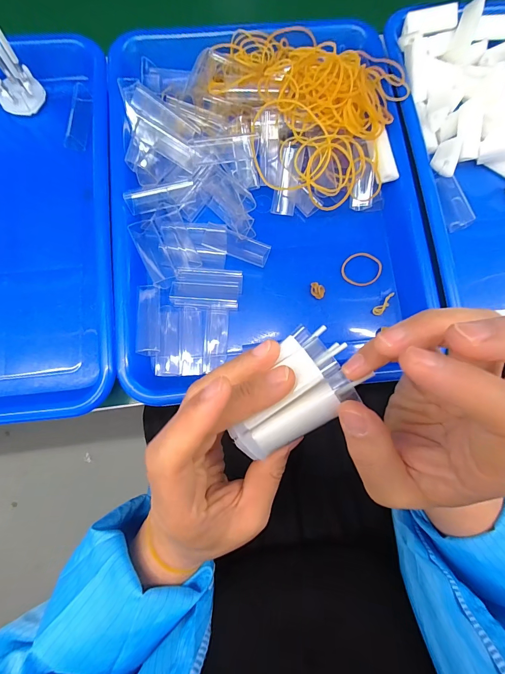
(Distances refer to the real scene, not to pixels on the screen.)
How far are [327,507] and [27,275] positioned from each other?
0.337 metres

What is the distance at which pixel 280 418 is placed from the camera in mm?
153

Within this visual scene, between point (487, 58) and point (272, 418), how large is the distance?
408mm

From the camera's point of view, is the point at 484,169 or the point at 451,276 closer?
the point at 451,276

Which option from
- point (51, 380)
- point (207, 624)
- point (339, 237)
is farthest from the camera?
point (339, 237)

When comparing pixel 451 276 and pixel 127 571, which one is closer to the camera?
pixel 127 571

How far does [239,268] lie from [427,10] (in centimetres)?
29.7

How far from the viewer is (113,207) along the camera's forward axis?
25.6cm

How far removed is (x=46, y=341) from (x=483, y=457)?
295 mm

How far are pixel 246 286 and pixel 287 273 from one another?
0.037 meters

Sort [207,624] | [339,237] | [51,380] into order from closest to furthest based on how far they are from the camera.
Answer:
[207,624]
[51,380]
[339,237]

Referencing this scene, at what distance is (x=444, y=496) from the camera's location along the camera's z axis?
144 mm

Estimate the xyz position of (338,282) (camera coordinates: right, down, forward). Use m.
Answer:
(0.074, -0.047, 0.275)

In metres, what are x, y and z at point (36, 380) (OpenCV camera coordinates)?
(-0.172, 0.035, 0.254)

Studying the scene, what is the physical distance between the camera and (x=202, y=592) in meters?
0.205

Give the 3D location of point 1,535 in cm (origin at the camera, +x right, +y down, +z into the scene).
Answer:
(-80.0, 63.2, 101.8)

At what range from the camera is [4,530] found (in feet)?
3.351

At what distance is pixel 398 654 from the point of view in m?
0.166

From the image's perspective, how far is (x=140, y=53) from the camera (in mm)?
289

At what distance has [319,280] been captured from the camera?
0.899ft

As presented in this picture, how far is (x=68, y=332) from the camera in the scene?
263 mm

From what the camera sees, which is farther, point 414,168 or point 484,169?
point 484,169

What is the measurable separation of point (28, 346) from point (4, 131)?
21.5 centimetres
